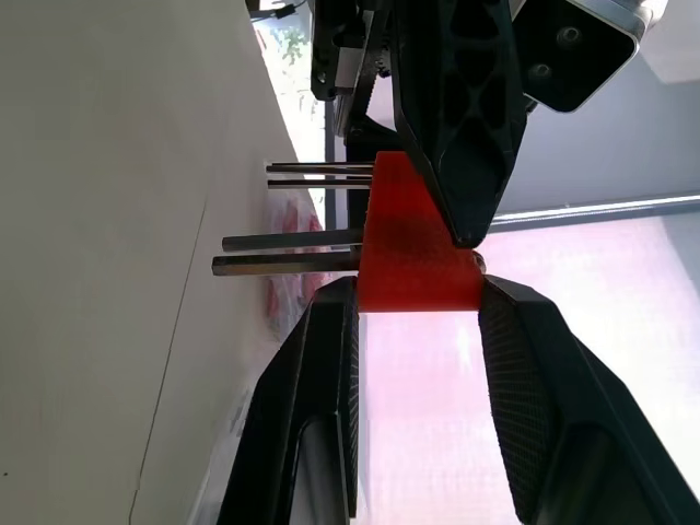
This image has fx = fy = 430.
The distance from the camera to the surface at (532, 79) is 14.4 cm.
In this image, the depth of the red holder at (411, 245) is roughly 10.1 cm.
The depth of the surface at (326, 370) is 6.8 cm.
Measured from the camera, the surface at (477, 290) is 9.5 cm away.
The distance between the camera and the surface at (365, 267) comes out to 9.8 cm.
